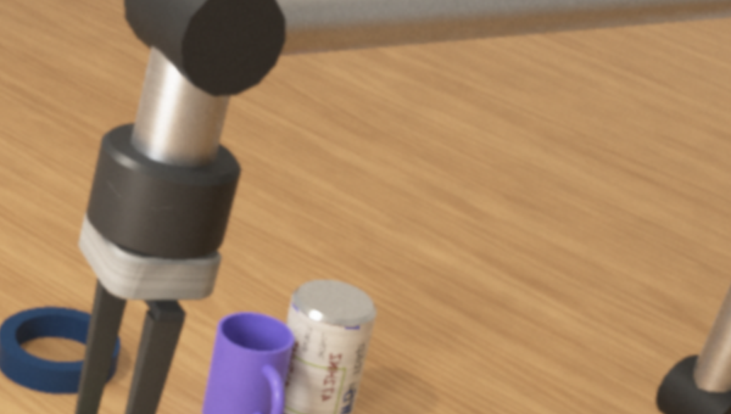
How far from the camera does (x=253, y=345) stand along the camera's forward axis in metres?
1.24

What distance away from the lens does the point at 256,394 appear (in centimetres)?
119.2

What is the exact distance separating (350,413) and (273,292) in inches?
8.81

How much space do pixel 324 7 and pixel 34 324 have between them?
65.2 centimetres

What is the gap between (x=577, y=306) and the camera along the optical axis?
155.6cm

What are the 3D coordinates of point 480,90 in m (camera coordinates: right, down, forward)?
(0.171, -0.172, 2.124)

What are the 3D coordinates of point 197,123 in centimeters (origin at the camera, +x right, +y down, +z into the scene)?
(-8.2, -4.1, 70.1)

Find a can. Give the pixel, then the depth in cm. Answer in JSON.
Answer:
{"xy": [326, 352], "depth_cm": 120.8}

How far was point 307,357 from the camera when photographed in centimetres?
121.4

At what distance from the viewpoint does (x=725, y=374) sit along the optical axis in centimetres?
110.4

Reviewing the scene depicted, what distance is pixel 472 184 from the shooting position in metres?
1.80

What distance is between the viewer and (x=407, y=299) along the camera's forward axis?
149.0 cm

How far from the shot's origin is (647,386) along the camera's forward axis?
142.9 cm

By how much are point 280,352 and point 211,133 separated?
0.50 meters
